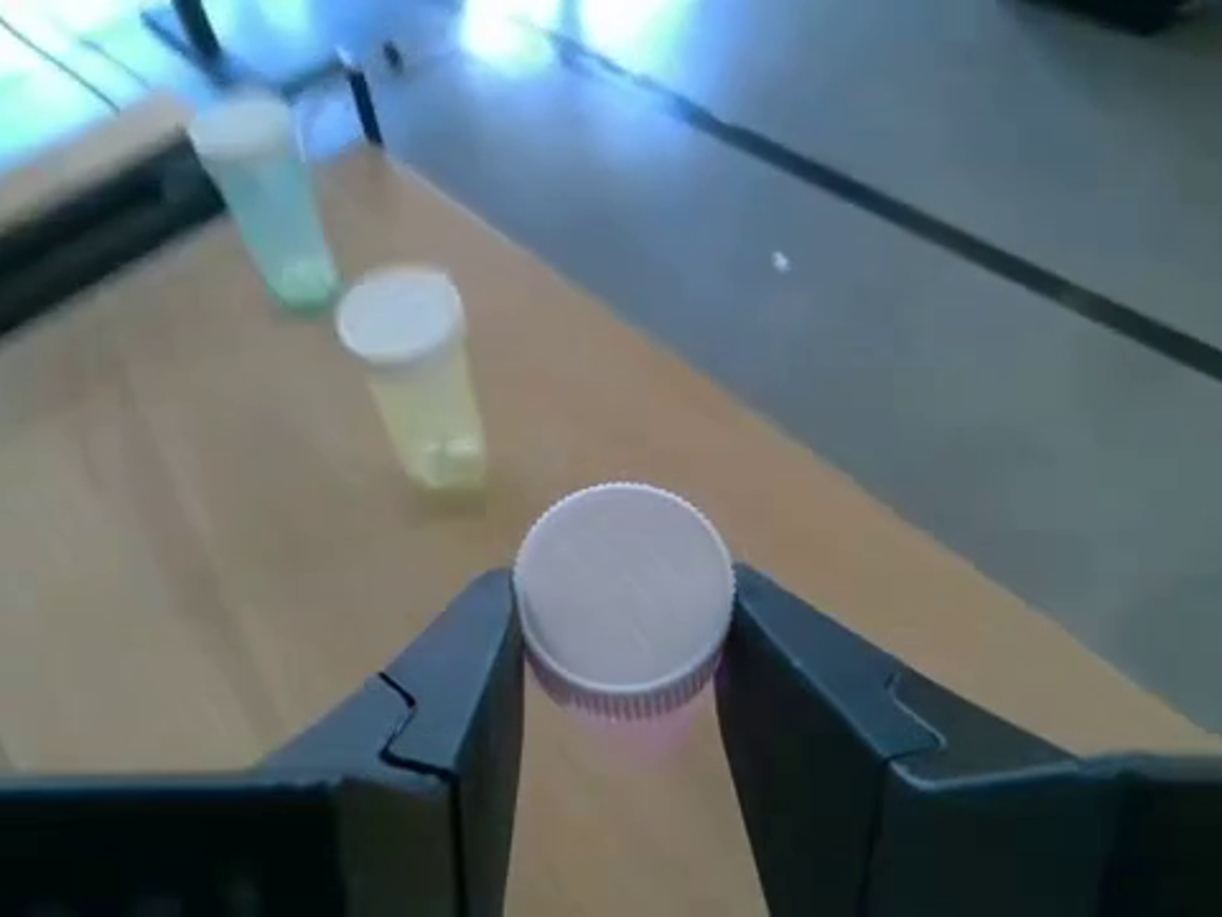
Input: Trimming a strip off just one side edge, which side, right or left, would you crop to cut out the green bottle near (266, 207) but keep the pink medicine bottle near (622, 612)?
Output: left
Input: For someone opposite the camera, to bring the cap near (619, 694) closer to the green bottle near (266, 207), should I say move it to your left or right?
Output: right
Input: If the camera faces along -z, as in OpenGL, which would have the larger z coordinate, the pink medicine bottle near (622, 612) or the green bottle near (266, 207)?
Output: the pink medicine bottle
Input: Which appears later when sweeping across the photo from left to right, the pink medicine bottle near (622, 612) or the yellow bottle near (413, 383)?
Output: the pink medicine bottle
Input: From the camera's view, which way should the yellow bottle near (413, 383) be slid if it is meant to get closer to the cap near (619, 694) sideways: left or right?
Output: right
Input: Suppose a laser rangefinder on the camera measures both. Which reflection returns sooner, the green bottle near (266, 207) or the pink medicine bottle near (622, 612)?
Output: the pink medicine bottle
